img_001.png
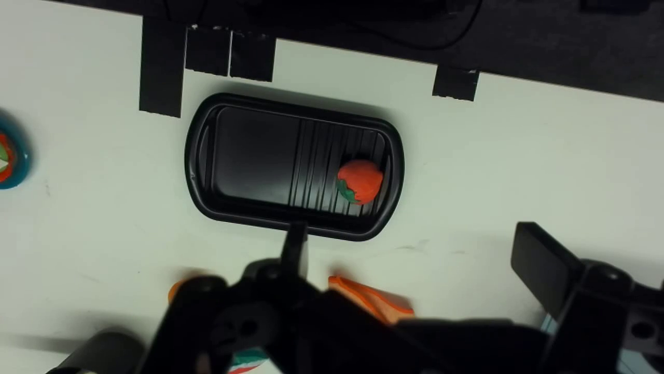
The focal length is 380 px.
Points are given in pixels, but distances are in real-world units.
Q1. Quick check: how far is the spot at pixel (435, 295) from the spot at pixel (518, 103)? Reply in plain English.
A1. Close to 10.7 in.

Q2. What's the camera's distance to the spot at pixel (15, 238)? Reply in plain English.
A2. Its depth is about 20.2 in.

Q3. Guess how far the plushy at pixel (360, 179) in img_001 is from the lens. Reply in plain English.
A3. 16.8 in.

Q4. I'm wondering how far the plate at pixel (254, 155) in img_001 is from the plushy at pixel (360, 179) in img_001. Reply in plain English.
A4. 5.6 in

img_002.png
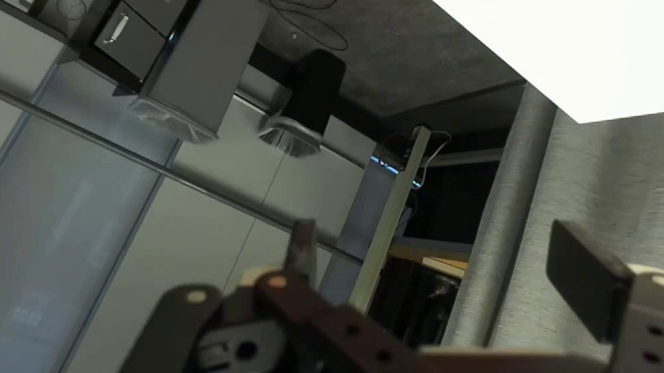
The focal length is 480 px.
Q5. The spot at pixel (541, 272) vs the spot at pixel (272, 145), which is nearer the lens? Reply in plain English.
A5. Closer: the spot at pixel (541, 272)

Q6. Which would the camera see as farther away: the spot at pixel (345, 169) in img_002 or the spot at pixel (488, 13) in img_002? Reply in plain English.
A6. The spot at pixel (345, 169) in img_002 is farther.

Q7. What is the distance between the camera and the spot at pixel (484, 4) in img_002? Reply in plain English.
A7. The depth is 23.0 in.

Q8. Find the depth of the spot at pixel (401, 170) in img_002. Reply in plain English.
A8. It's roughly 112.5 in from the lens.

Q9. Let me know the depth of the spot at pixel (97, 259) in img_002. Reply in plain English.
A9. About 100.7 in from the camera.

